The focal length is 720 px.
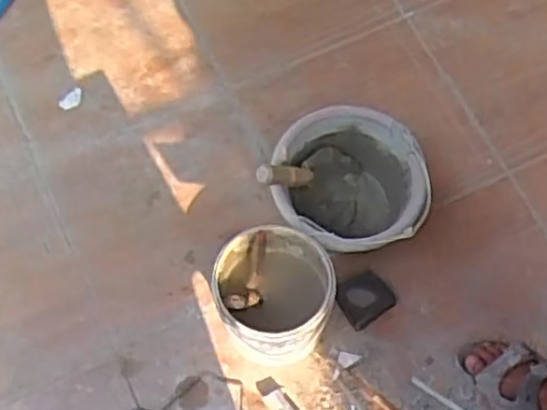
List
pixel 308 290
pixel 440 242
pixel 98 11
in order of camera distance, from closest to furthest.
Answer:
pixel 308 290 < pixel 440 242 < pixel 98 11

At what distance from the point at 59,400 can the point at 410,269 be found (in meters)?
0.622

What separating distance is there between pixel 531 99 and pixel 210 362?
75.1cm

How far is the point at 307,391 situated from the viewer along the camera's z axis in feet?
3.731

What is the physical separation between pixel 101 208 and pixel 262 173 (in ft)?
1.135

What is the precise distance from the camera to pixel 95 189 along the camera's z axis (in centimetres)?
126.5

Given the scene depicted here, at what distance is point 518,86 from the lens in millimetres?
1352

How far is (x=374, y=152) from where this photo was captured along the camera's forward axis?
122.1cm

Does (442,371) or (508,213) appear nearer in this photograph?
(442,371)

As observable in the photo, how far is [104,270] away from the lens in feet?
4.002

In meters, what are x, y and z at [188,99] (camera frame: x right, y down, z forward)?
(-0.155, -0.189, 1.349)

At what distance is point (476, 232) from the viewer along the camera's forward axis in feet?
4.129

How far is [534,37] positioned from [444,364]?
25.66 inches

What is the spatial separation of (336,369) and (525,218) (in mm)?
433

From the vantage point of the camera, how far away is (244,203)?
127.7cm

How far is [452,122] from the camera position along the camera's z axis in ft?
4.416

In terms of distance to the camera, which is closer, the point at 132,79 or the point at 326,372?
the point at 326,372

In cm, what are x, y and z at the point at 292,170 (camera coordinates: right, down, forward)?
(2.9, -5.0, 110.9)

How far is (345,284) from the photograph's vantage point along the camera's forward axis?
116.0 centimetres

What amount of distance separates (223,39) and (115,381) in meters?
0.656

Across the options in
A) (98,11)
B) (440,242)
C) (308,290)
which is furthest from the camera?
(98,11)

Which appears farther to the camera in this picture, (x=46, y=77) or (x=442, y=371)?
(x=46, y=77)

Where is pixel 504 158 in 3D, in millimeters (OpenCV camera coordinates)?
(414, -81, 1306)
